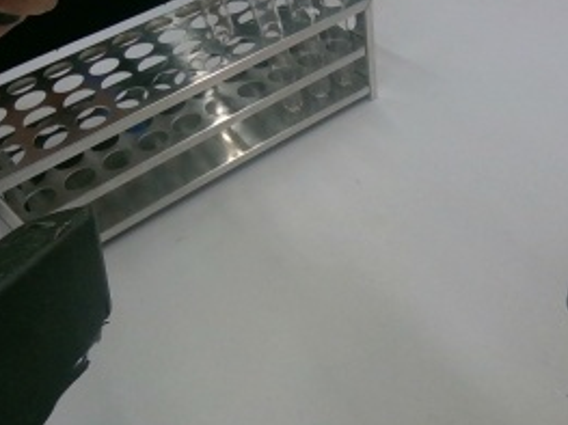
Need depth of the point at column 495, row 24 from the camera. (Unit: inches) 14.8
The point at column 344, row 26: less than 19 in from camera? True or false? true
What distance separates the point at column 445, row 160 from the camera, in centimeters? 28.3
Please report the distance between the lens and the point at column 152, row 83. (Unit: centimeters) 26.5
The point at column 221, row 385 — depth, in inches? 8.4
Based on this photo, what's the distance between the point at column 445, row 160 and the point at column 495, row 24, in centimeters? 16.8
